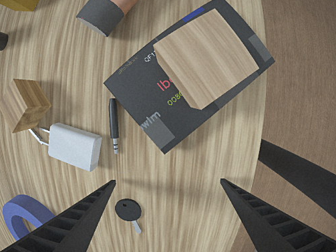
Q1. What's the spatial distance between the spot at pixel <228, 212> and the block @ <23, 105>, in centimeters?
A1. 21.4 centimeters

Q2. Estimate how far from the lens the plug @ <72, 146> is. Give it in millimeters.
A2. 124 millimeters

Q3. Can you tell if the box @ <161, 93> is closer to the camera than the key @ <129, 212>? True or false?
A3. True

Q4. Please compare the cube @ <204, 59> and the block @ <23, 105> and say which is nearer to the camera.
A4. The cube

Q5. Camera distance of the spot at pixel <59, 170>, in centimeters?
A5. 14.5 centimeters

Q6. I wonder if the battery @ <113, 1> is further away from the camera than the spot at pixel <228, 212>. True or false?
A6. False

